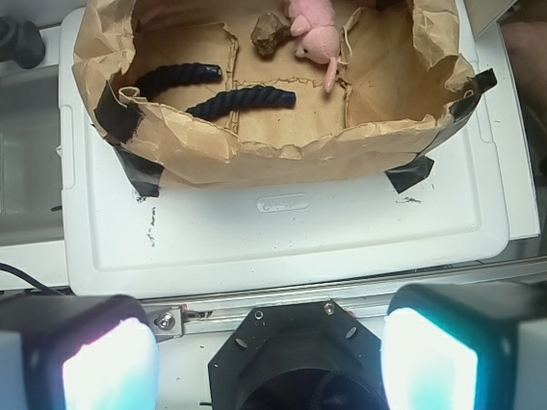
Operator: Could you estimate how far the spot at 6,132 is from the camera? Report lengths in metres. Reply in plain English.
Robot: From where the picture was taken, the spot at 6,132 is about 0.301 m away.
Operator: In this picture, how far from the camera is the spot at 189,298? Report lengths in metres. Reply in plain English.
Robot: The estimated depth of the spot at 189,298 from the camera is 0.288 m.
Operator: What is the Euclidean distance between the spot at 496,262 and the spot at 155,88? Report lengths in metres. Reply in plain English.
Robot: Measured point to point, the spot at 496,262 and the spot at 155,88 are 0.367 m apart.
